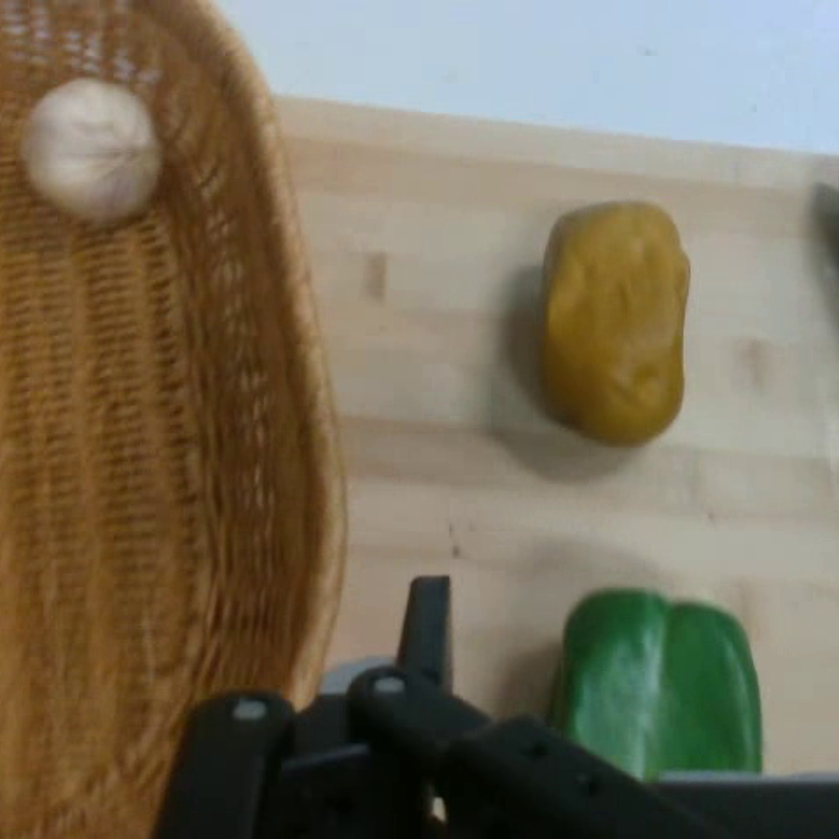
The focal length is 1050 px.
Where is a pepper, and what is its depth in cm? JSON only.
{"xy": [663, 679], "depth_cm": 33.5}
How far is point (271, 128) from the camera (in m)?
0.34
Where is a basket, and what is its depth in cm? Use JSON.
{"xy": [158, 526], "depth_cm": 37.4}
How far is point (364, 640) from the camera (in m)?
0.38
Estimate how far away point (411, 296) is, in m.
0.43
